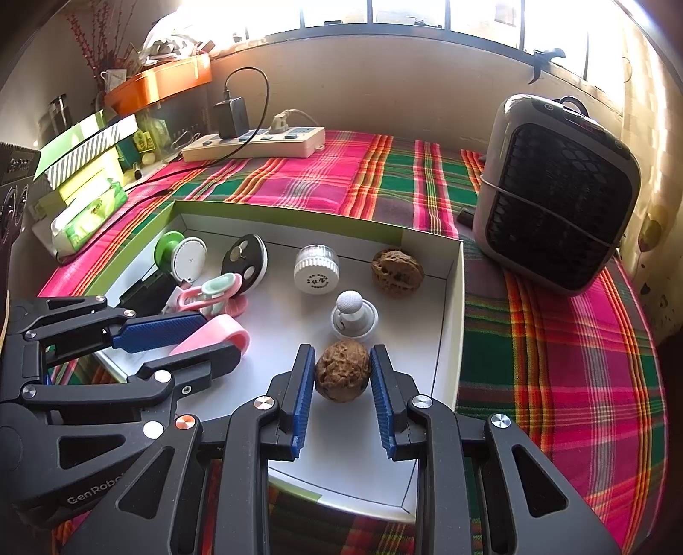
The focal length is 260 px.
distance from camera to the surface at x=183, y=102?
Estimated at 0.391 m.

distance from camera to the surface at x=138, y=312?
Estimated at 0.141 m.

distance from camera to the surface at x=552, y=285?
Estimated at 0.149 m.

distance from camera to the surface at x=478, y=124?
Estimated at 0.361 m.

